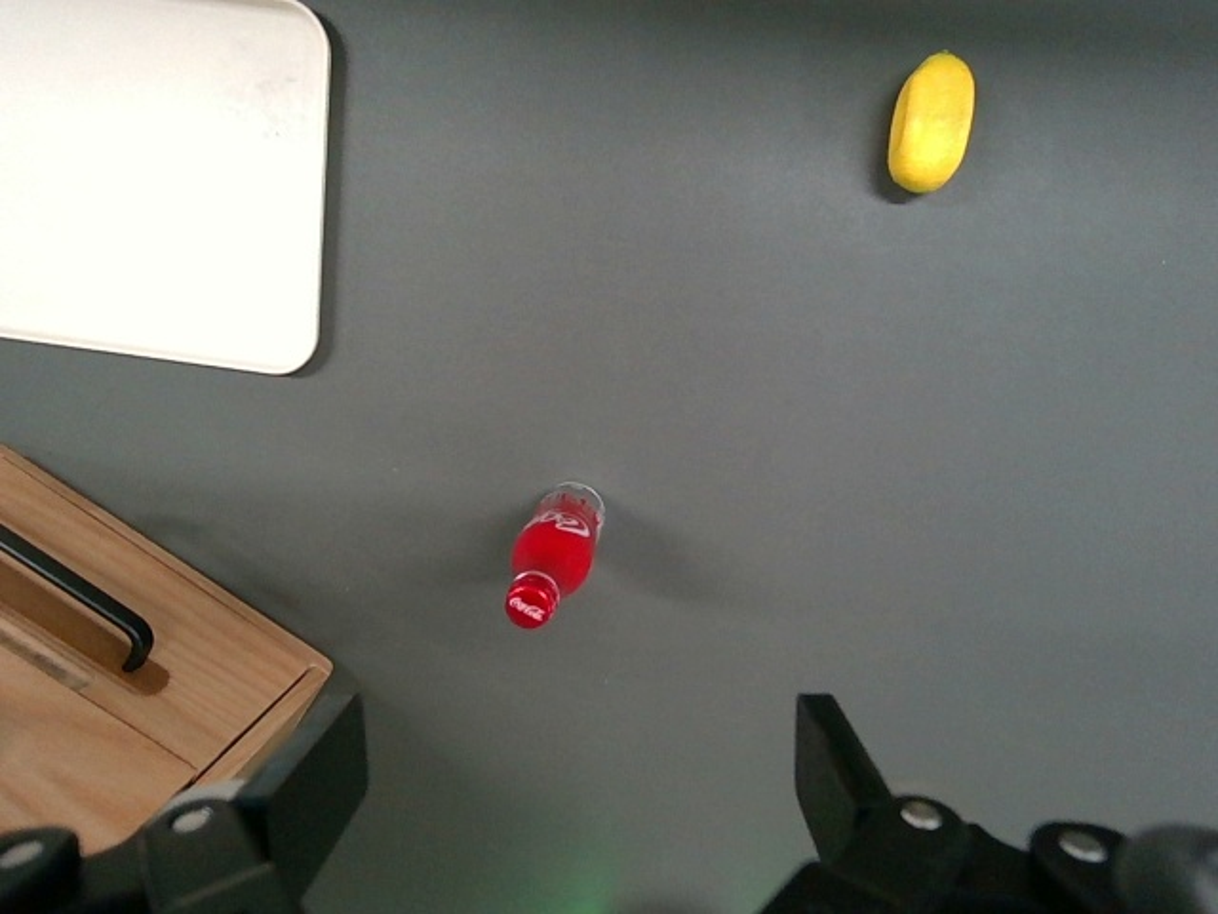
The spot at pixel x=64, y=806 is 23.6cm above the table.
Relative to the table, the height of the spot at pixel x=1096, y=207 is 0.0cm.
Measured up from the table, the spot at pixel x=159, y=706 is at 14.4cm.
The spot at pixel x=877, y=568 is 0.0cm above the table.
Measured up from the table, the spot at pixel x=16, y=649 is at 16.6cm.
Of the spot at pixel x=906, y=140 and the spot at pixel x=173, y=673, the spot at pixel x=173, y=673 is higher.
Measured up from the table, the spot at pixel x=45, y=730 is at 20.2cm.
